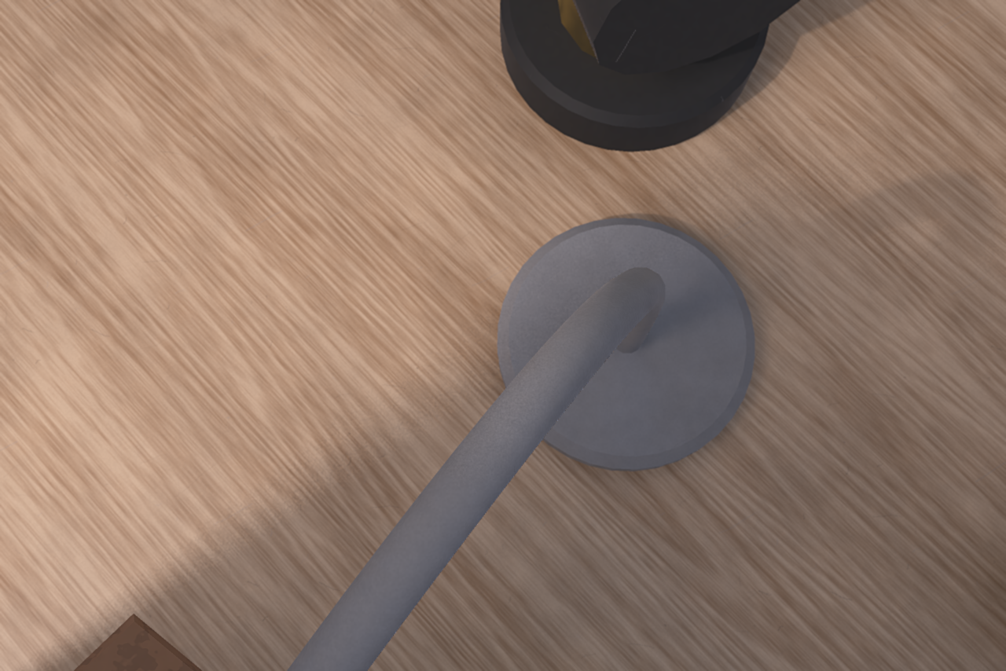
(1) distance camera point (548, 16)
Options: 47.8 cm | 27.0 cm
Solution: 47.8 cm
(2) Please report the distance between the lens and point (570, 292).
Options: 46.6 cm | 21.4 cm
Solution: 46.6 cm
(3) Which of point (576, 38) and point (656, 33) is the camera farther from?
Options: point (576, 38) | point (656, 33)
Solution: point (576, 38)
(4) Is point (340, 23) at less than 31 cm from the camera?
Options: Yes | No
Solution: No
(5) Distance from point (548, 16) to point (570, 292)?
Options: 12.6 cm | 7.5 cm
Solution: 12.6 cm
